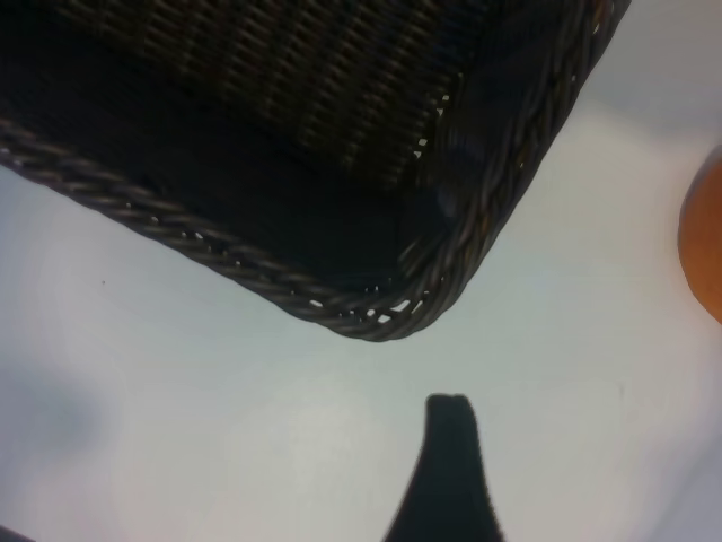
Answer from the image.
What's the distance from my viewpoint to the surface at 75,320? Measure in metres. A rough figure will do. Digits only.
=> 0.32
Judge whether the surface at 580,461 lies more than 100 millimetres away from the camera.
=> Yes.
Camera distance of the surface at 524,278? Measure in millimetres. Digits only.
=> 306
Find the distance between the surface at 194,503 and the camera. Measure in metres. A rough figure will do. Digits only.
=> 0.32
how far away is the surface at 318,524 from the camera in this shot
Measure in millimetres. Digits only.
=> 319
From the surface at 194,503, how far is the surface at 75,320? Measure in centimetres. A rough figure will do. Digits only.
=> 12
